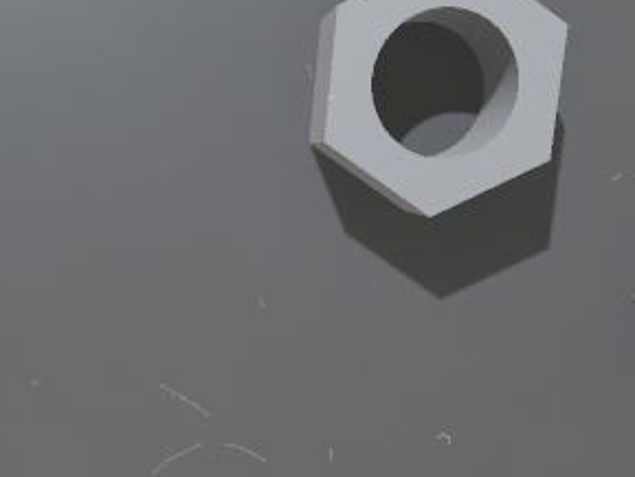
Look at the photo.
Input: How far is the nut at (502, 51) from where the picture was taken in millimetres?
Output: 193
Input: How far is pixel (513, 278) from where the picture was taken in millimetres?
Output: 212
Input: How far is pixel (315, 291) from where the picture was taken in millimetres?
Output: 207
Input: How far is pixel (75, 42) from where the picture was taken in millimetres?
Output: 198
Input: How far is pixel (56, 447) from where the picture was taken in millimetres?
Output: 203
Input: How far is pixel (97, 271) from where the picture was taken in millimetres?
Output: 201
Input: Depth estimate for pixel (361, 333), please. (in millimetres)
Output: 209
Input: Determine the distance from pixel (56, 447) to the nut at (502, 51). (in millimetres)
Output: 109
